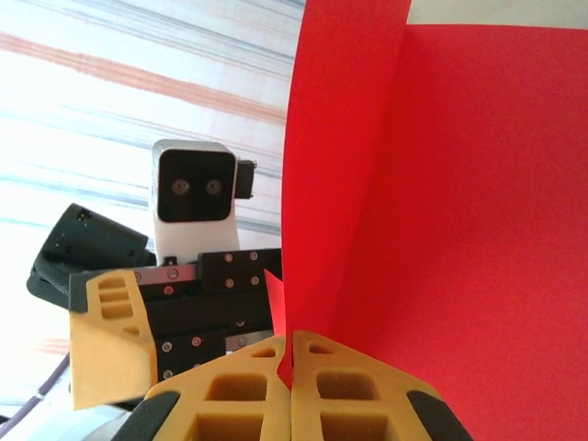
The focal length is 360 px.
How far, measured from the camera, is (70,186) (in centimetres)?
63.7

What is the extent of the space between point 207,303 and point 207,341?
2.1cm

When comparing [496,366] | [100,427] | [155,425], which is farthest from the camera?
[100,427]

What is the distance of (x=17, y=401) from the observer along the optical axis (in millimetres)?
674

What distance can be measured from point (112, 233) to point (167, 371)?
0.369 ft

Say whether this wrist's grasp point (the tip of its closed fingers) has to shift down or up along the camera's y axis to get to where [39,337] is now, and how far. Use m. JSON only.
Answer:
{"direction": "down", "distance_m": 0.187}

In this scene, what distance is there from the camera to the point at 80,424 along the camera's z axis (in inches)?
11.80

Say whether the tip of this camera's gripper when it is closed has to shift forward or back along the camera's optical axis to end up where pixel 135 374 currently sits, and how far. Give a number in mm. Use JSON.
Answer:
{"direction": "forward", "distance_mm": 24}

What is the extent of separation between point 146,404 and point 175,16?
0.72 m

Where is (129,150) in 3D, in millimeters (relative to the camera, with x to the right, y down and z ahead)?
(-295, -123, 652)

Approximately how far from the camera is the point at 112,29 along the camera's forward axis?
2.015 ft

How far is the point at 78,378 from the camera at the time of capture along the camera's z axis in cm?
12.3

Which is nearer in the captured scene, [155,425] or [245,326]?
[155,425]

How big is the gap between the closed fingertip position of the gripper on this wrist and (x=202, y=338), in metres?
0.12

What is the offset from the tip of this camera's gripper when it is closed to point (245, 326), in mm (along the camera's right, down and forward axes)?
(-28, 31, 124)

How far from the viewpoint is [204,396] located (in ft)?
0.21

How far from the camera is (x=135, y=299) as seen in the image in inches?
5.76

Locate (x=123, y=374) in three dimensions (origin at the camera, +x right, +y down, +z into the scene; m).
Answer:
(-0.056, 0.052, 0.119)

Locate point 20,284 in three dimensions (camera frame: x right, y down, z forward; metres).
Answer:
(-0.481, 0.117, 0.636)

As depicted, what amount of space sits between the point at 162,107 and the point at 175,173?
20.75 inches

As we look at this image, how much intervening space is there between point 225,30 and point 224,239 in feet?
1.88

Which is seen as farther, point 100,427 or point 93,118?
point 93,118

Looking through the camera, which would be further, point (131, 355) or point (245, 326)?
point (245, 326)

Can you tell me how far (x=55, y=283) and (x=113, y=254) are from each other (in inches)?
1.49

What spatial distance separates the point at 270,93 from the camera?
2.287 feet

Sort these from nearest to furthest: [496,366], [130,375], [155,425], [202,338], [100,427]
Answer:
[155,425] → [130,375] → [496,366] → [202,338] → [100,427]

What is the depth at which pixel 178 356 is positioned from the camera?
195 millimetres
